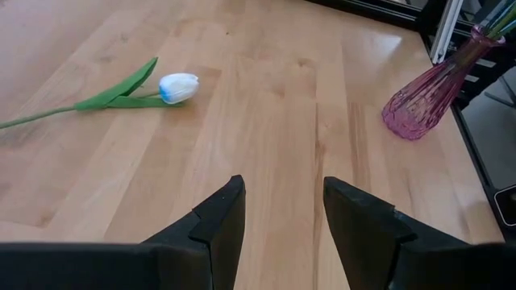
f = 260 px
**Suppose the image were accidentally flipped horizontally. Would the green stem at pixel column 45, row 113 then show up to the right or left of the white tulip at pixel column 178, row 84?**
Right

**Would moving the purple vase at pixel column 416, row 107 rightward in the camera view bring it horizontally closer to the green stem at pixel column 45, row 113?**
No

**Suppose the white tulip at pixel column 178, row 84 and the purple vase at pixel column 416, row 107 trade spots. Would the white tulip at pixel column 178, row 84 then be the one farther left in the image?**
No

